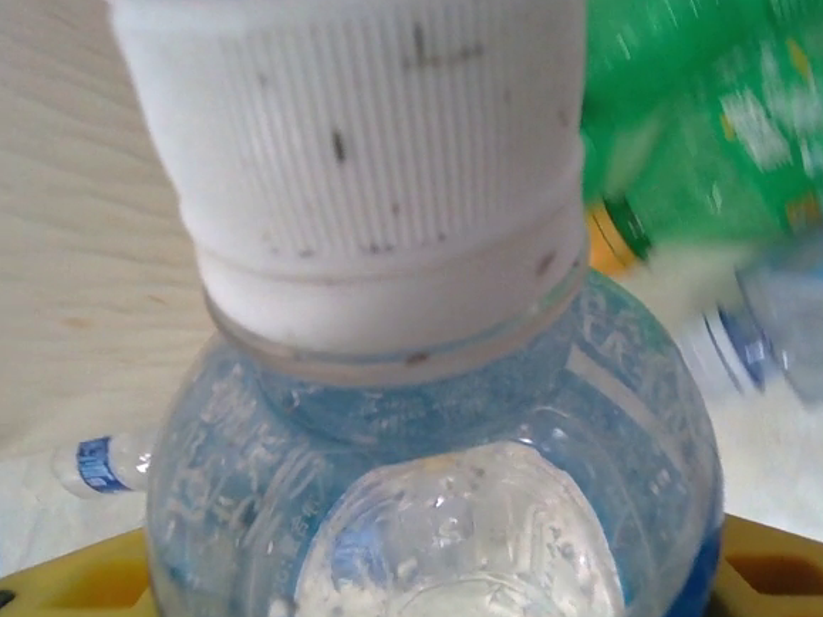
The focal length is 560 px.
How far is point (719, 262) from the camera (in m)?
0.228
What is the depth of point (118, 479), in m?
0.385
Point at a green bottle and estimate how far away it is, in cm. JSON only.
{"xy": [789, 135], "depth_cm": 16.5}
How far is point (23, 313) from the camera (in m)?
0.192
